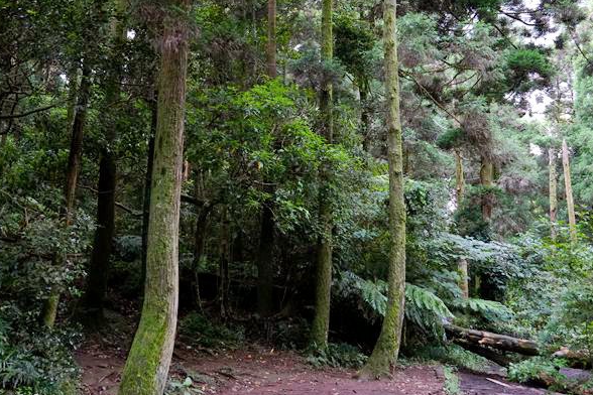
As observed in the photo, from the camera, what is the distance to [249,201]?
8398 millimetres

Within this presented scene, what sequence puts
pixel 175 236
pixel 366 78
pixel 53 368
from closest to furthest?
pixel 175 236, pixel 53 368, pixel 366 78

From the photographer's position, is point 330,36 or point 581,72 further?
point 581,72

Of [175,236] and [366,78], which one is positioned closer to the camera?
[175,236]

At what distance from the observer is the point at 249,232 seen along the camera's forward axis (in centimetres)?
1105

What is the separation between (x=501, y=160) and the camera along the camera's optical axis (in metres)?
15.4

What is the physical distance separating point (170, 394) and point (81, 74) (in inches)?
167

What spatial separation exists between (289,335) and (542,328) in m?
4.39

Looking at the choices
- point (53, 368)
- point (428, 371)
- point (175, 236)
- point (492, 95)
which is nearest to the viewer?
point (175, 236)

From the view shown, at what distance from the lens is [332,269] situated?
10.4 meters

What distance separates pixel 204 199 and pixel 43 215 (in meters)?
3.29

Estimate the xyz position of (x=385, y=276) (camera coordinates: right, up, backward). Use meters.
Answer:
(1.80, -1.57, -11.13)

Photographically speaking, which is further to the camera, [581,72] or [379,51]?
[581,72]

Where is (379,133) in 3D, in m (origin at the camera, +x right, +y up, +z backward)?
(2.21, 1.72, -14.23)

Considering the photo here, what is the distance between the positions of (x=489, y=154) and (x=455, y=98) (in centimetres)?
193

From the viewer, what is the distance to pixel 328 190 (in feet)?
30.5

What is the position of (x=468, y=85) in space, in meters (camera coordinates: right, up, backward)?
(4.87, 3.20, -15.08)

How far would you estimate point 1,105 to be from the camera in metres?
7.19

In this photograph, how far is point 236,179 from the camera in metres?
8.52

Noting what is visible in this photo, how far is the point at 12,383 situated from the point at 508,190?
1711cm

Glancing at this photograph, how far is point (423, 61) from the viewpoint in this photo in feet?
38.7

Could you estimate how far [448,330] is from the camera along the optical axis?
12.0 m

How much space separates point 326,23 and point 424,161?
7589mm
